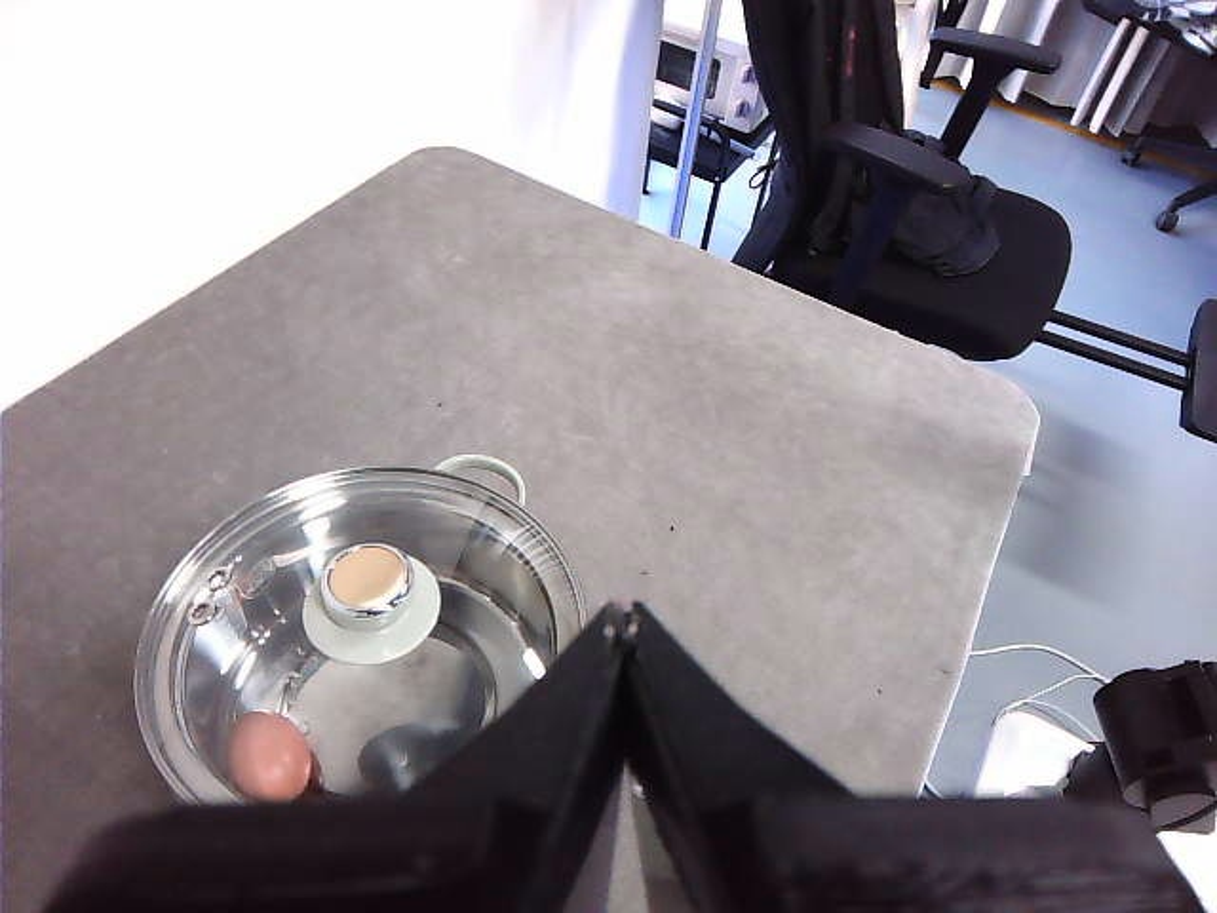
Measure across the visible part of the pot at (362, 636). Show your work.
Physical size ≈ 24.2 cm
Edge pixels: (137, 657), (581, 605)
Size in pixels = sqrt((581 - 137)^2 + (657 - 605)^2) = 447 px
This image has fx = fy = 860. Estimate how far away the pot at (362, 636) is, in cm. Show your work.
Depth = focal length * physical size / size in pixels = 860 * 24.2 / 447 = 46.6 cm
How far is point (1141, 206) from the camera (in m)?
2.729
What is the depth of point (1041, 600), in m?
1.735
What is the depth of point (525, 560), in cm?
54.6
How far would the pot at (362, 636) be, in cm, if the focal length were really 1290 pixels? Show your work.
Depth = focal length * physical size / size in pixels = 1290 * 24.2 / 447 = 69.8 cm
